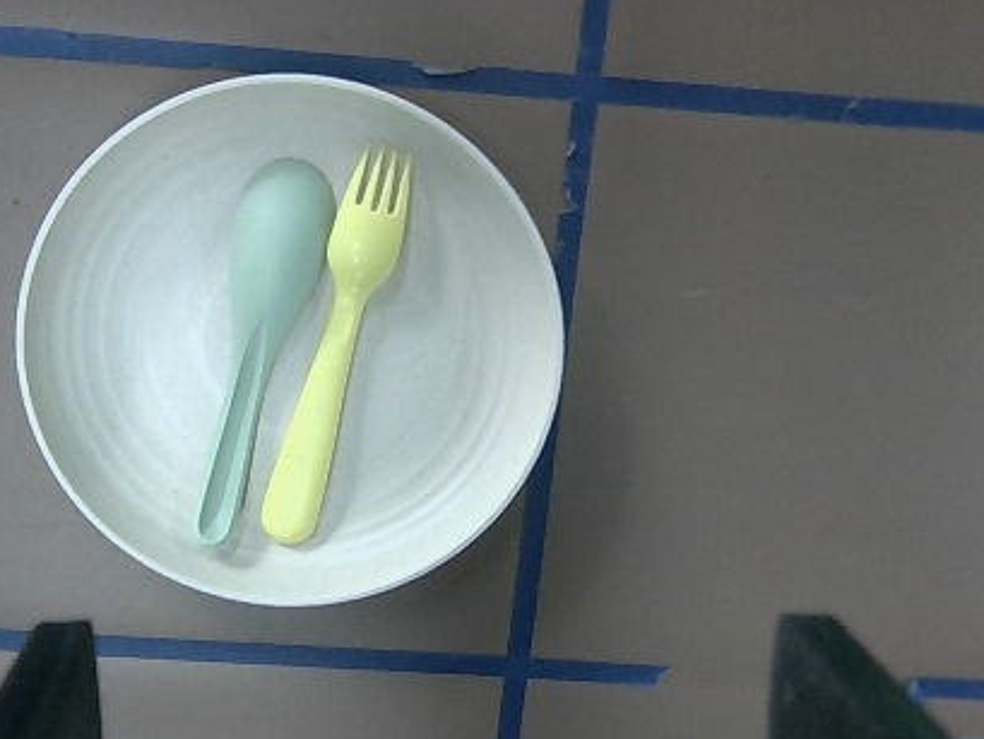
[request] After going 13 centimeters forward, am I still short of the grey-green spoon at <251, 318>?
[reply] Yes
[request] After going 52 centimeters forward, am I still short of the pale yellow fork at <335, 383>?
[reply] No
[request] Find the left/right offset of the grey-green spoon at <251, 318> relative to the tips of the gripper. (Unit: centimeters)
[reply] Left by 5 centimeters
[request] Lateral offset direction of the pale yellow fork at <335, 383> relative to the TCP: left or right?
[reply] Left
